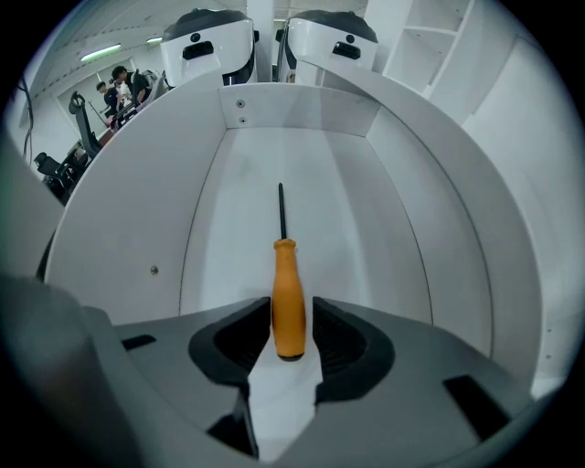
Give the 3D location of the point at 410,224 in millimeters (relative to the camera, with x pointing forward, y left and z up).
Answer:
(163, -170, 11)

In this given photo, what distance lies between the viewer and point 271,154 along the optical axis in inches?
7.40

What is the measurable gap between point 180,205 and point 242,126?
0.199 m

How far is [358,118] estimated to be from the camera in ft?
0.677

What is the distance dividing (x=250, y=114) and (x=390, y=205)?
0.906ft

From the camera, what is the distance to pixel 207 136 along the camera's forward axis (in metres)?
0.152

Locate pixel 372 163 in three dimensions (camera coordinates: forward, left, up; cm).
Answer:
(20.6, -13.8, 12.0)

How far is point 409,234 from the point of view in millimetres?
156

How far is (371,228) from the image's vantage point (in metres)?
0.153

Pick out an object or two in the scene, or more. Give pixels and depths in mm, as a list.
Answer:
- orange-handled screwdriver (290, 297): 96 mm
- open white drawer (220, 211): 146 mm

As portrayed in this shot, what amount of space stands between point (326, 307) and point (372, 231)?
11.4cm

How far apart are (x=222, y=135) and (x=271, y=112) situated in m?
0.095

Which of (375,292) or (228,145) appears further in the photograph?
(228,145)

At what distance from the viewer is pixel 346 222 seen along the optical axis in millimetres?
153

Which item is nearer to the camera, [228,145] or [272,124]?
[228,145]

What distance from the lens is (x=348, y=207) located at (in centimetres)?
16.2

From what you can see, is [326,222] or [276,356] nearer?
[276,356]

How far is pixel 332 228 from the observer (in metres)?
0.149
